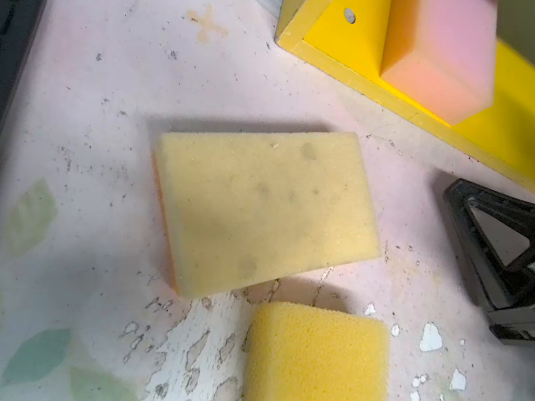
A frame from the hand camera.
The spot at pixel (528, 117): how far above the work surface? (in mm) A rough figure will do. 15
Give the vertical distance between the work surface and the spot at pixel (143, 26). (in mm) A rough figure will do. 0
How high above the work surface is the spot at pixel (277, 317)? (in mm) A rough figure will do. 24
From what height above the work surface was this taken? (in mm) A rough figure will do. 172
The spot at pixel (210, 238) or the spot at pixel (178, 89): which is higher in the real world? spot at pixel (210, 238)
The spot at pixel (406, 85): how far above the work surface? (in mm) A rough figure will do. 19
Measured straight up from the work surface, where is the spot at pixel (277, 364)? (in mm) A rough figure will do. 26
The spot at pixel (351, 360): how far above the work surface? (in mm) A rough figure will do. 27
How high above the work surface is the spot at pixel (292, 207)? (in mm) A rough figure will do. 22
